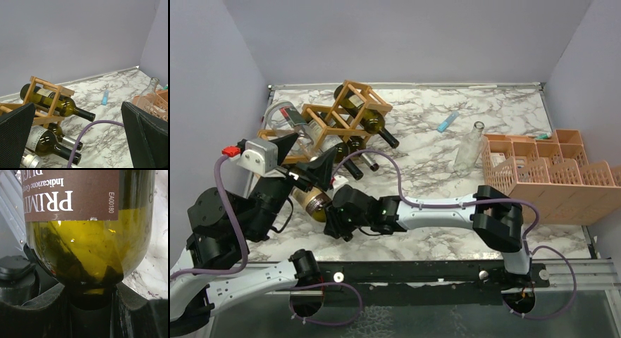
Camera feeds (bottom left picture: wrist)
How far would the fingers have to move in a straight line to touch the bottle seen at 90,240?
Distance is 82 millimetres.

